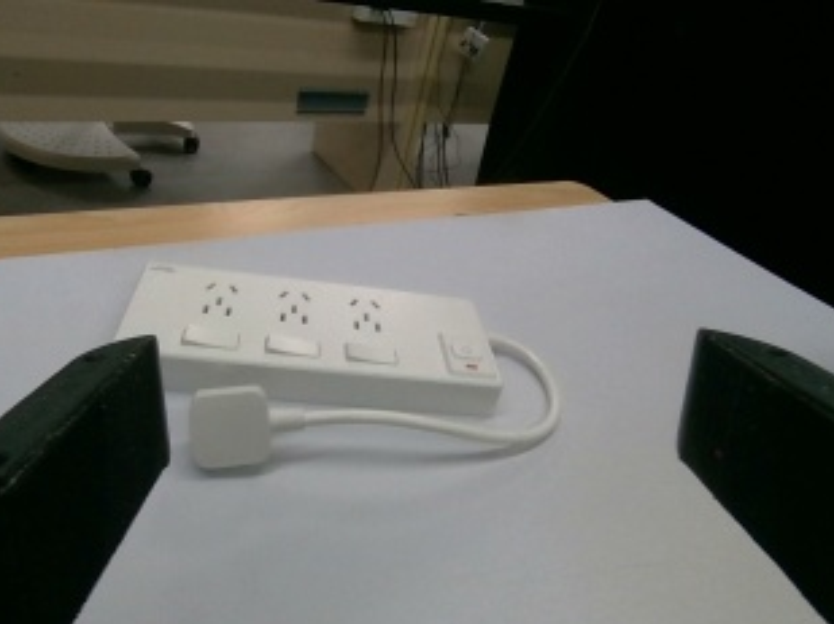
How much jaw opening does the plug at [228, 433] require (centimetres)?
3.6 cm.

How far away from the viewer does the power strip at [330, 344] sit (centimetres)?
32.9 cm.

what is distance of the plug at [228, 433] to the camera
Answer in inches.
10.6 in.

